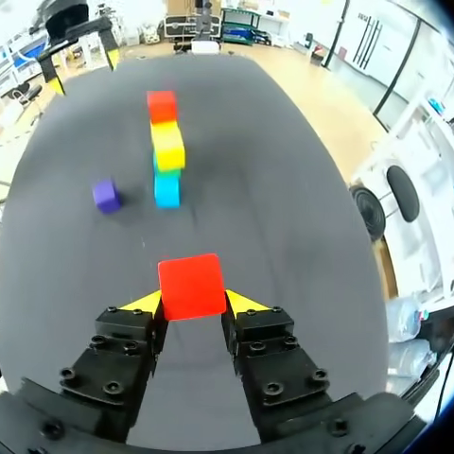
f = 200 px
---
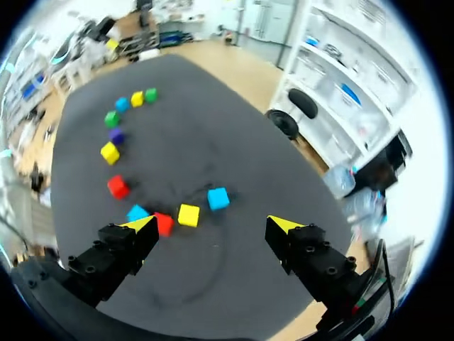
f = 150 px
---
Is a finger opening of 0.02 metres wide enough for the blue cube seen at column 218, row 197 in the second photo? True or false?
false
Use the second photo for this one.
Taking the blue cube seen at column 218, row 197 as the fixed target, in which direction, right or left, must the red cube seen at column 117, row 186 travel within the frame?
right
